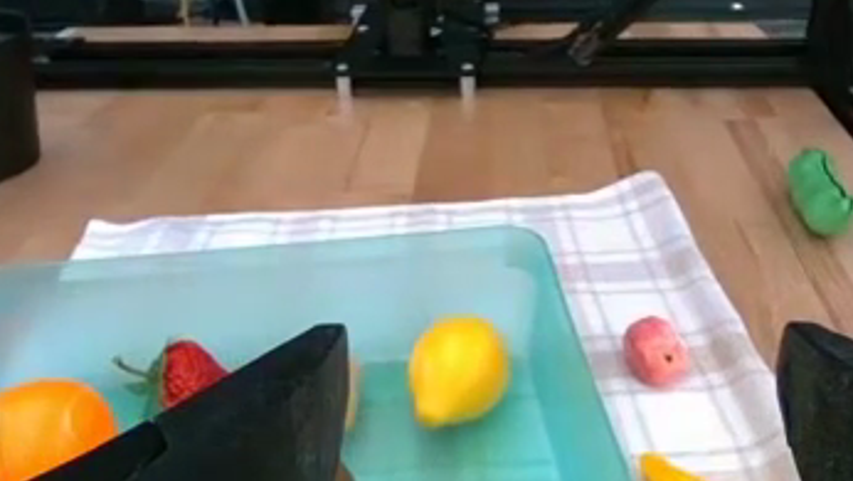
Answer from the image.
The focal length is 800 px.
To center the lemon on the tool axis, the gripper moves 22 mm to the left and 113 mm down.
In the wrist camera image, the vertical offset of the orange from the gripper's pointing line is 112 mm down.
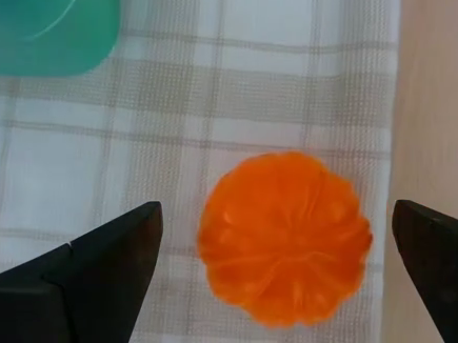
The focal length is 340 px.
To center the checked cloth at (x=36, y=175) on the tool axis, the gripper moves 84 mm to the left and 7 mm up.
